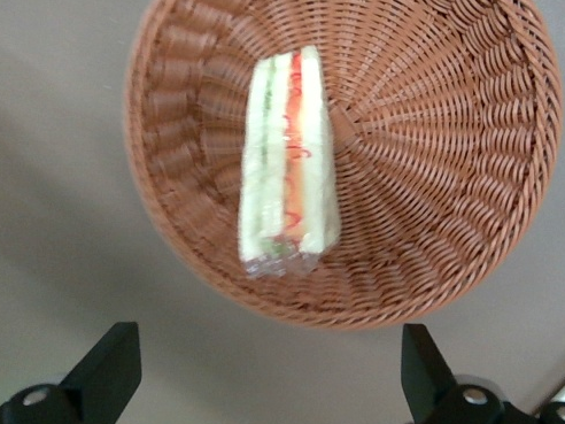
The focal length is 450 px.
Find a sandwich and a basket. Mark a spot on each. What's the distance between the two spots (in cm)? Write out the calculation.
Sandwich: pixel (287, 166), depth ≈ 26.7 cm
Basket: pixel (442, 137), depth ≈ 32.8 cm
Gap across the image ≈ 11.4 cm
Depth gap = 32.8 − 26.7 = 6.1 cm
Total distance = √(gap across the image² + depth gap²) = √(11.4² + 6.1²) = 12.9 cm
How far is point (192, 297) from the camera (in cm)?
40.9
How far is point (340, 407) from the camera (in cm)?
42.1
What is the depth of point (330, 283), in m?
0.355
